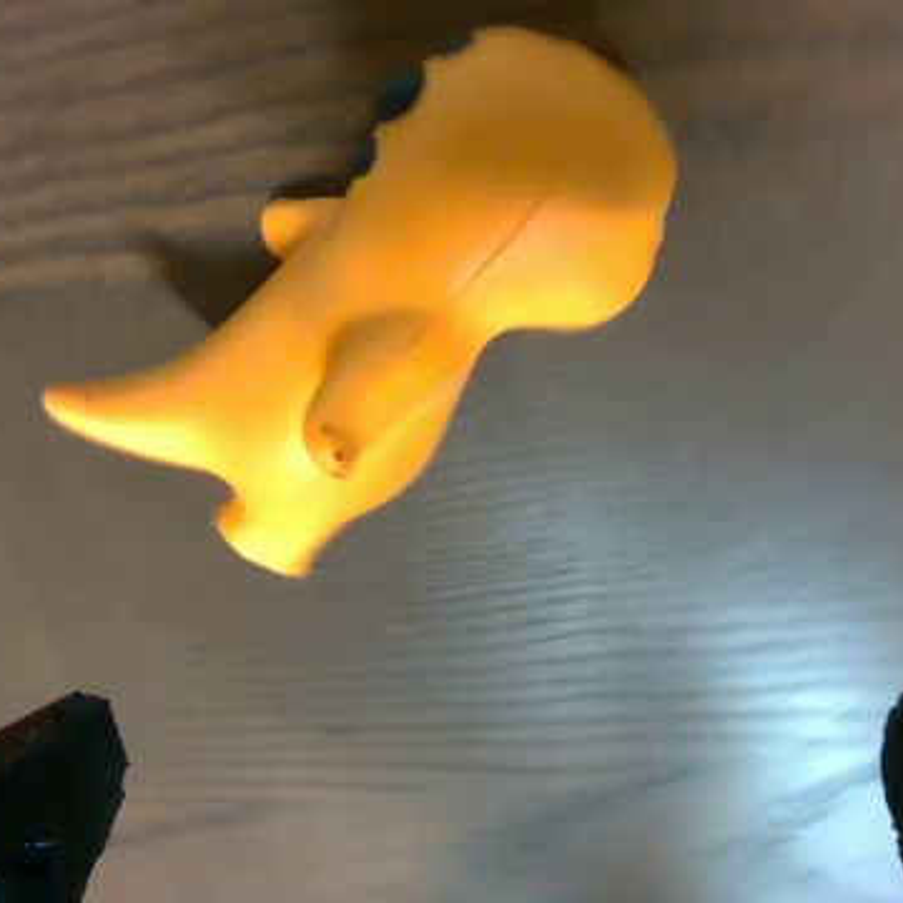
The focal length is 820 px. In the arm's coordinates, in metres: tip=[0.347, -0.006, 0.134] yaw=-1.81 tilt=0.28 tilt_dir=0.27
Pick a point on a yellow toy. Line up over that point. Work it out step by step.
Yellow toy: pixel (490, 234)
Going straight down, the gripper lands at: (559, 462)
Offset right in the image ~ -0.012 m
Offset up in the image ~ 0.061 m
Image right, in the arm's axes = (cos(yaw), sin(yaw)) = (cos(-1.81), sin(-1.81)) = (-0.237, -0.972)
Image up, in the arm's axes = (-sin(yaw), cos(yaw)) = (0.972, -0.237)
Move = offset right * image right + offset up * image up = -0.012 * (-0.237, -0.972) + 0.061 * (0.972, -0.237) = (0.062, -0.003) m
New position = tip + move = (0.347, -0.006) + (0.062, -0.003) = (0.409, -0.009) m
Distance to move = sqrt(0.062**2 + (-0.003)**2) = 0.062 m
Already lined up (within 0.02 m)? 0.062 >= 0.02, so no
